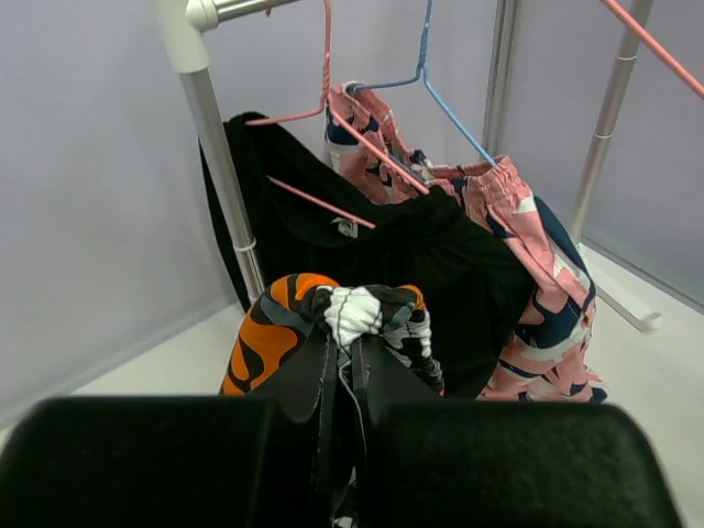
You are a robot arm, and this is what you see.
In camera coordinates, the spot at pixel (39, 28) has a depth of 44.0 centimeters.
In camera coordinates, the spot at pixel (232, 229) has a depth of 38.3 centimeters.
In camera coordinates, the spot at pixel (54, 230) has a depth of 56.0 centimeters.
